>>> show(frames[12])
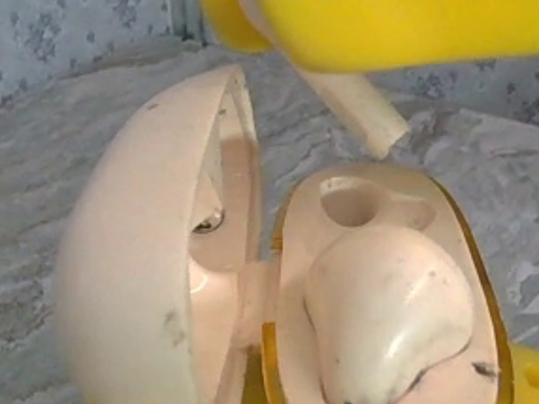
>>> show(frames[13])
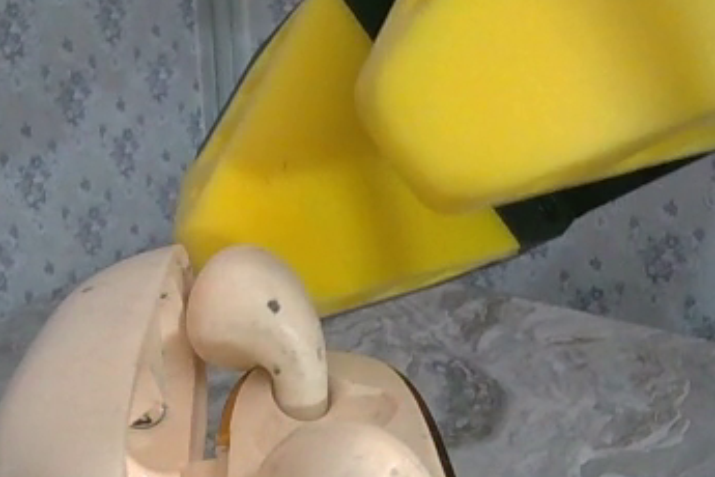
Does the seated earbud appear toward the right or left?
left
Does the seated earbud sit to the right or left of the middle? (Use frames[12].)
right
